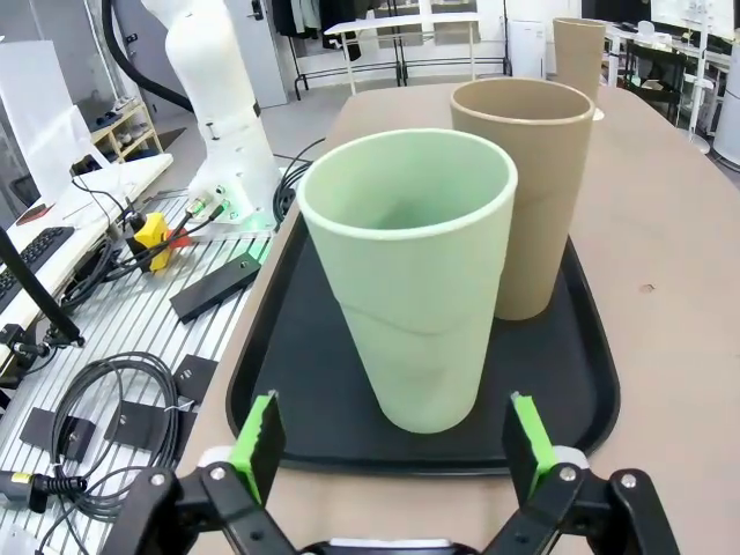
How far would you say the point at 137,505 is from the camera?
7.6cm

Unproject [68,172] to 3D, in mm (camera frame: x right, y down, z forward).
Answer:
(-657, -256, 705)

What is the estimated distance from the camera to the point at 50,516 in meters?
0.334

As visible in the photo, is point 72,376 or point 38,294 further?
point 72,376

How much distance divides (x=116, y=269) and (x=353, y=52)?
11.415 ft

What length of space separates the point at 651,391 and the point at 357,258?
0.232 metres

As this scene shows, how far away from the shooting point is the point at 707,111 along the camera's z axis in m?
2.228

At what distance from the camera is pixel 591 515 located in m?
0.082

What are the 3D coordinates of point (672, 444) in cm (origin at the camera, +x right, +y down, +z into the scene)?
(19.3, 9.9, 20.2)

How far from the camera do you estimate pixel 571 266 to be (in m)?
0.313

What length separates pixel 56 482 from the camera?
34.9cm

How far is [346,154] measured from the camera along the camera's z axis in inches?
7.30

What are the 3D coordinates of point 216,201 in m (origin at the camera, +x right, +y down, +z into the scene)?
(-0.279, -0.160, 0.702)

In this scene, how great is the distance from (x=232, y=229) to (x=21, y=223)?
2.686 feet

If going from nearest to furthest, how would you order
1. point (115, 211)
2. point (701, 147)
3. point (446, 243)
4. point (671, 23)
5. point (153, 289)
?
point (446, 243) → point (153, 289) → point (115, 211) → point (671, 23) → point (701, 147)

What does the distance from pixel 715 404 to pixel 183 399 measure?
542mm

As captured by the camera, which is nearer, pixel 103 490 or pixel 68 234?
pixel 103 490

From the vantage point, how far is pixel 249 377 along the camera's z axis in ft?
0.954

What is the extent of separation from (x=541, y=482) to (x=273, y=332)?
0.269 m

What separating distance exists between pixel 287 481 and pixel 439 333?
5.78 inches

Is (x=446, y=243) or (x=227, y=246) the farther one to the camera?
(x=227, y=246)

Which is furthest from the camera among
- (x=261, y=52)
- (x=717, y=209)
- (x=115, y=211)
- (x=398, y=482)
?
(x=261, y=52)

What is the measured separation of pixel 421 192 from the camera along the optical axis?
0.676 ft
